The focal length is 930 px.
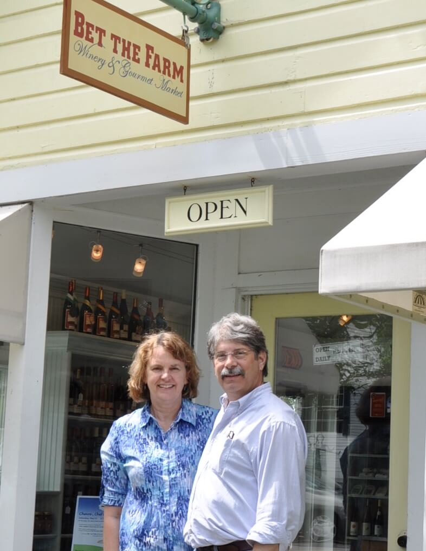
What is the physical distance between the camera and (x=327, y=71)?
4.54 metres

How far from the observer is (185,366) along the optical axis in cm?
444

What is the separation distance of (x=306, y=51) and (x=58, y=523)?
129 inches

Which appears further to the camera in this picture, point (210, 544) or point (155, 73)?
point (155, 73)

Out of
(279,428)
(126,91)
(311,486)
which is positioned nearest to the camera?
(279,428)

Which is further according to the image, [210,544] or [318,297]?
[318,297]

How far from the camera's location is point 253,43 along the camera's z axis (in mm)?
4805

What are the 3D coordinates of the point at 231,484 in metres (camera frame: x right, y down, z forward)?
(0.08, 0.85, 3.78)

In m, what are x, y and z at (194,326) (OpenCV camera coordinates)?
(-0.12, 0.33, 6.08)

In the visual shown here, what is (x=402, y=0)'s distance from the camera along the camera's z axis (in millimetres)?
4355

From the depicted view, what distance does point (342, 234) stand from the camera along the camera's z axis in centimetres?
361

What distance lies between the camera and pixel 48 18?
18.5 ft

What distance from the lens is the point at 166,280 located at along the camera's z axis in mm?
6180

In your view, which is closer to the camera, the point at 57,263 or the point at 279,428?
the point at 279,428

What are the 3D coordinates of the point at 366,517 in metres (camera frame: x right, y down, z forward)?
(0.89, 1.41, 5.42)

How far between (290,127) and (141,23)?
887 millimetres

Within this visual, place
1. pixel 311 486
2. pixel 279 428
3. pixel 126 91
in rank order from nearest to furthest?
pixel 279 428
pixel 126 91
pixel 311 486

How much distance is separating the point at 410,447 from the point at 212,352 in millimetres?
1220

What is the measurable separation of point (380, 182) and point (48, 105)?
6.62 ft

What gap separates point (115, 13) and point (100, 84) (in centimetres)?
38

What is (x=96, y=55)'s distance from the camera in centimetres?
436

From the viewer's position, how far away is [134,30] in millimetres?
4523

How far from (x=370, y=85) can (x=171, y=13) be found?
1.38 m
